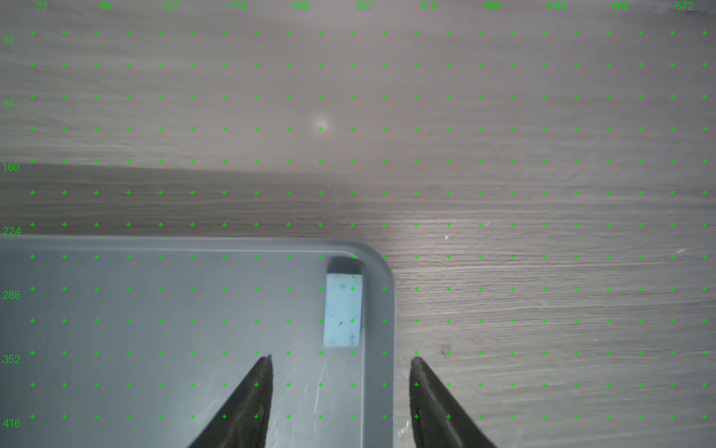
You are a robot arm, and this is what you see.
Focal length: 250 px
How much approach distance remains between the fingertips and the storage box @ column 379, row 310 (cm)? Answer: 6.7cm
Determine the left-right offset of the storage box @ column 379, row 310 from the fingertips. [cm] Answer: 2.0cm to the right
